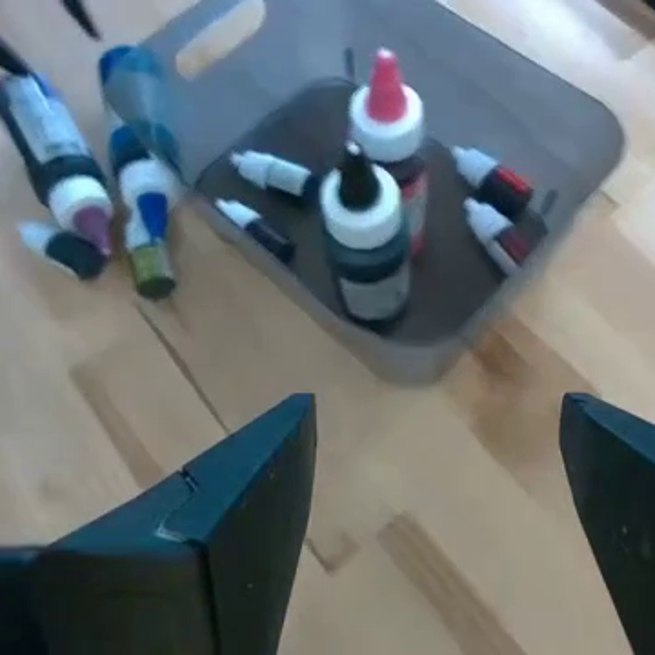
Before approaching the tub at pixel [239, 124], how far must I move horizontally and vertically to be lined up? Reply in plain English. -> 9.9 centimeters to the left and 4.5 centimeters up in the end effector's frame.
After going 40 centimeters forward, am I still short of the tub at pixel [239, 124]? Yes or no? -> no
